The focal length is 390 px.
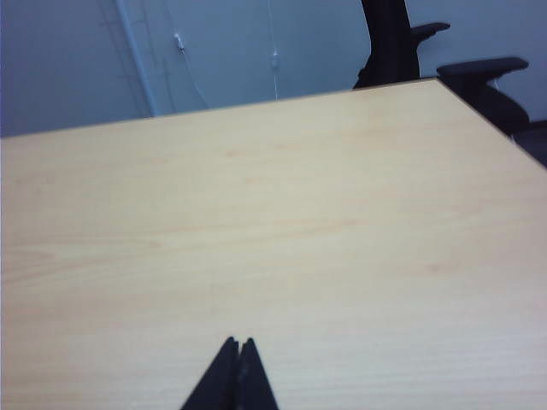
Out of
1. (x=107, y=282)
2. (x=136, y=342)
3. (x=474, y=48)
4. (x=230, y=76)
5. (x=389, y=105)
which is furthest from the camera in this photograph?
(x=230, y=76)

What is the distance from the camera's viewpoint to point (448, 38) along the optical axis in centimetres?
172.3

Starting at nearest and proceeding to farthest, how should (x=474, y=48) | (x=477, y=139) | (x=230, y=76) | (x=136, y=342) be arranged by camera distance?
(x=136, y=342) < (x=477, y=139) < (x=474, y=48) < (x=230, y=76)

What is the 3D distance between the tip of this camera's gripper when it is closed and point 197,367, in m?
0.198

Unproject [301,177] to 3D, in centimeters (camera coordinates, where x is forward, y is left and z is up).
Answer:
(47.7, -2.8, 3.3)

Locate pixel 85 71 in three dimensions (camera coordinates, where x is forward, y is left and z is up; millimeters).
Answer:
(1922, 947, 652)

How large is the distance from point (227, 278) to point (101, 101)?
1965 mm

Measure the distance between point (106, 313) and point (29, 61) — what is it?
6.604 ft

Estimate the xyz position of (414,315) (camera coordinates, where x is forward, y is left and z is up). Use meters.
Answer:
(0.286, -0.099, -0.082)

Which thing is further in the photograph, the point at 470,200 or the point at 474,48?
the point at 474,48

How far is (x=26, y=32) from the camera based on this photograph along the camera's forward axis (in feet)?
5.896

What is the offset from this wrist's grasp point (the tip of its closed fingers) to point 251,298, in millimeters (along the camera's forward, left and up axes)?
(224, 13, -41)

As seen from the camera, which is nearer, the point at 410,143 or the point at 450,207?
the point at 450,207

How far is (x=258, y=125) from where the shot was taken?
63.3 centimetres

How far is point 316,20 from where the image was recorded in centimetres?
188.8

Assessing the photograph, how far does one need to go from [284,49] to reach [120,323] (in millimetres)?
1874

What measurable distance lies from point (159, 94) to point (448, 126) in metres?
1.791

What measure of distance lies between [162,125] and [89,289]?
40.5cm

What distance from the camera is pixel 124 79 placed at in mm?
1969

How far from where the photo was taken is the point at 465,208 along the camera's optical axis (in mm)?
385

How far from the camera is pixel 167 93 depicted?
2046mm

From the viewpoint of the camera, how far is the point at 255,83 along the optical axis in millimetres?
2053

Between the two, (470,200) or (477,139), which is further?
(477,139)

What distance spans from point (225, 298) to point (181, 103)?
1924mm

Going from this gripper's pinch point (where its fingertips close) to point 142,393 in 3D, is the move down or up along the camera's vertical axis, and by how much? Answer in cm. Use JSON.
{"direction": "down", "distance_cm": 9.0}

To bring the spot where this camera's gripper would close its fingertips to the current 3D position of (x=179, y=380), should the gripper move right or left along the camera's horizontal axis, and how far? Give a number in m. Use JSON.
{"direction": "left", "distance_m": 0.058}

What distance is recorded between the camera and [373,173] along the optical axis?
1.522 feet
